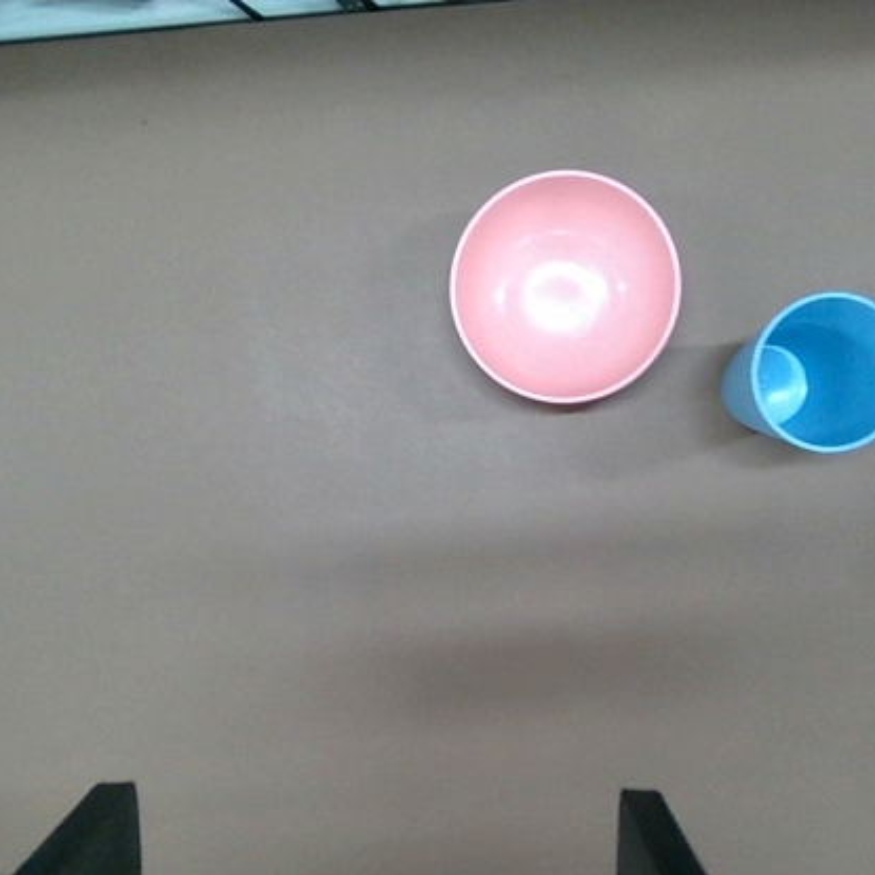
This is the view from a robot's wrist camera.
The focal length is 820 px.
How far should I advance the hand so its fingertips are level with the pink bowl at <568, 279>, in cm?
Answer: The remaining forward travel before the fingers are even with the pink bowl at <568, 279> is 37.7 centimeters.
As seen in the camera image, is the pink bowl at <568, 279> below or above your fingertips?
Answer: In the camera image, the pink bowl at <568, 279> is above the fingertips.
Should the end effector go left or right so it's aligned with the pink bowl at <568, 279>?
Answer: Compared with the jaws, the pink bowl at <568, 279> is off to the right.
